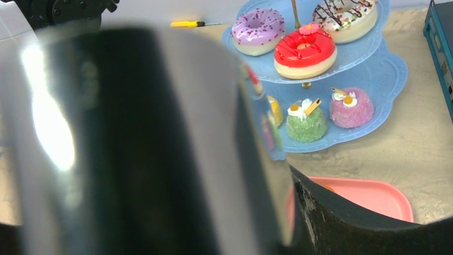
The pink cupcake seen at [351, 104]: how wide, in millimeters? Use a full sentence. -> The physical width of the pink cupcake seen at [351, 104] comes out to 54 mm.
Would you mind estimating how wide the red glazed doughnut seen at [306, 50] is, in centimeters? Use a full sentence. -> Measured across, the red glazed doughnut seen at [306, 50] comes to 6.5 cm.
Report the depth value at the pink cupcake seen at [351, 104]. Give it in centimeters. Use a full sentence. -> The range from the camera to the pink cupcake seen at [351, 104] is 34.8 cm.
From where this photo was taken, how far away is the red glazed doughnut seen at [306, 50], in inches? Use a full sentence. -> From where the picture was taken, the red glazed doughnut seen at [306, 50] is about 11.4 in away.
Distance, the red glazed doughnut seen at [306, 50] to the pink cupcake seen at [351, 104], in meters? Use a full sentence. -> Between the red glazed doughnut seen at [306, 50] and the pink cupcake seen at [351, 104], the distance is 0.106 m.
